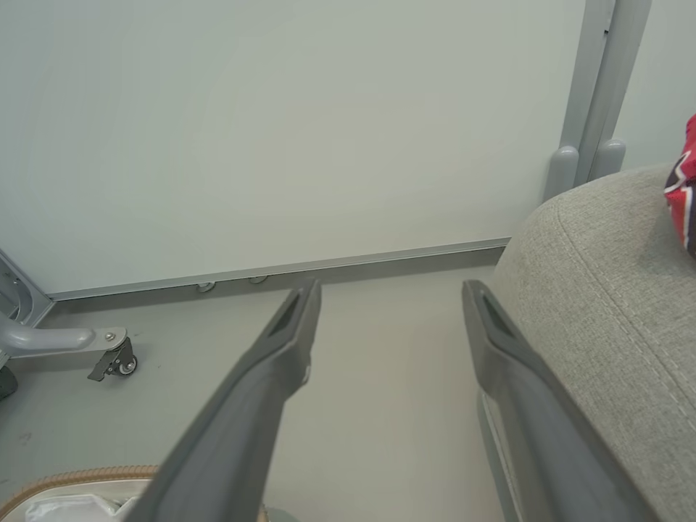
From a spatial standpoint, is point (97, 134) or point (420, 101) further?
point (97, 134)

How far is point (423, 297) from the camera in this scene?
63.5 cm

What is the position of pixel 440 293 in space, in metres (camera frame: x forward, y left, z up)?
(0.635, -0.169, -0.060)

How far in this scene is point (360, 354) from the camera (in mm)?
575

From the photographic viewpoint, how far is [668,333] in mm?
155

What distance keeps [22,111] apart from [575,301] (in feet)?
2.234

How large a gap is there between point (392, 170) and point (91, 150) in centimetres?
43.4

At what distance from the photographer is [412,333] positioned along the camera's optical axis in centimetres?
58.2

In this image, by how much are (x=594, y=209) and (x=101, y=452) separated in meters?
0.694

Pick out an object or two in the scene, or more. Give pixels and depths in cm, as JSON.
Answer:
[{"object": "grey post", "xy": [600, 96], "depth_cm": 44.4}]

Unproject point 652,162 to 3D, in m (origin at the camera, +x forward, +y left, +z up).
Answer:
(0.494, -0.463, 0.152)

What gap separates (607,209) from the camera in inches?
8.78

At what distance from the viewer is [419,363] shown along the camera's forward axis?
54.0 centimetres

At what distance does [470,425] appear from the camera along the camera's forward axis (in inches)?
17.91

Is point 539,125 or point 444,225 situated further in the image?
point 444,225

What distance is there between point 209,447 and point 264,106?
1.592 feet

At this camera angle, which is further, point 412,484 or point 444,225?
point 444,225

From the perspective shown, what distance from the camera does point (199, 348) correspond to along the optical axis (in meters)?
0.654
